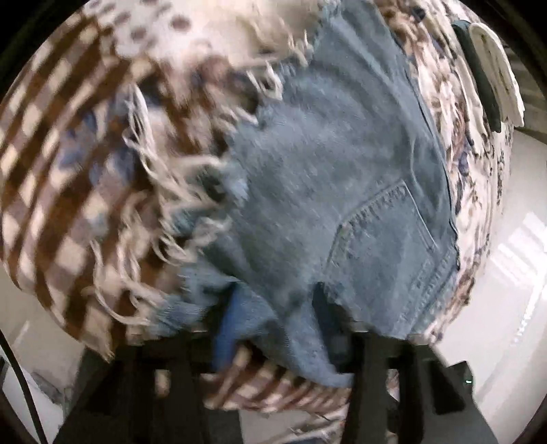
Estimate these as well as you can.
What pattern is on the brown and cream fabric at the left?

It has a checked pattern of brown and cream squares.

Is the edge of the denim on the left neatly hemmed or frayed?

Frayed, with loose threads

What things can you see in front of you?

I can see a worn piece of blue denim with a frayed edge, brown checked fabric, floral fabric, and dark gripper fingers at the bottom.

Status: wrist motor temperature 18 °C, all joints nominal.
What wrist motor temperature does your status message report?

18 °C

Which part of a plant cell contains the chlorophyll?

The chloroplasts

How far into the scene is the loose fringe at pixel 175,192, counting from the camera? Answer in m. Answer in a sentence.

Along the camera's viewing axis, the loose fringe at pixel 175,192 is 0.115 m out.

